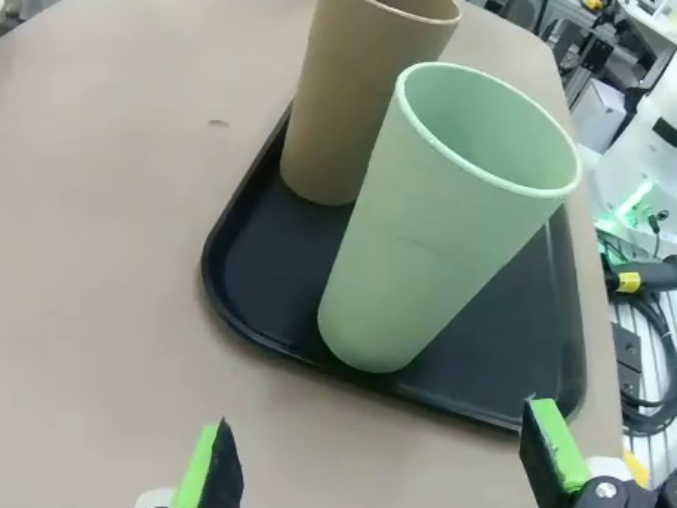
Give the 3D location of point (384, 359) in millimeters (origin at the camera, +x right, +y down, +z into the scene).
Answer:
(25, 57, 288)

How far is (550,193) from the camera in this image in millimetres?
187

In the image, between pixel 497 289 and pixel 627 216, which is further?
pixel 627 216

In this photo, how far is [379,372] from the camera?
0.30 m

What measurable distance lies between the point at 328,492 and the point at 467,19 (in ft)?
2.37

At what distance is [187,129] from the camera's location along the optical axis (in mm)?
394

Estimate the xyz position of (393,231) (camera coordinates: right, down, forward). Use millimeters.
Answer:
(23, -9, 220)

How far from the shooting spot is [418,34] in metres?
0.27

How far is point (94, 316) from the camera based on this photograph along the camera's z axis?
10.78 inches

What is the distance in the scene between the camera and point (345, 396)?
0.29 metres

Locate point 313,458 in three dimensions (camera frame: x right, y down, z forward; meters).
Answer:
(-0.014, 0.105, 0.262)

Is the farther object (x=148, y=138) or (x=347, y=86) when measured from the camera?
(x=148, y=138)

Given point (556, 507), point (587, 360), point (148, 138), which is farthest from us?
point (148, 138)

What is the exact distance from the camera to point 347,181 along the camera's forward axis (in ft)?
1.19

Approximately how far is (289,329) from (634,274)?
53.1cm

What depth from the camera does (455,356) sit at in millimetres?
328

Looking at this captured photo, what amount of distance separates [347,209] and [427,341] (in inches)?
5.46

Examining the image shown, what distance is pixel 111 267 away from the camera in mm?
297

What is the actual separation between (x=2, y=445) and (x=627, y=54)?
2962mm

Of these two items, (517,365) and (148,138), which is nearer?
(517,365)

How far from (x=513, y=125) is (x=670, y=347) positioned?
54.8 centimetres

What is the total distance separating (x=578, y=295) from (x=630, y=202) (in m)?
0.46

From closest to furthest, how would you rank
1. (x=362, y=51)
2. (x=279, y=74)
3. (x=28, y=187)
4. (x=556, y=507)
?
(x=556, y=507)
(x=362, y=51)
(x=28, y=187)
(x=279, y=74)
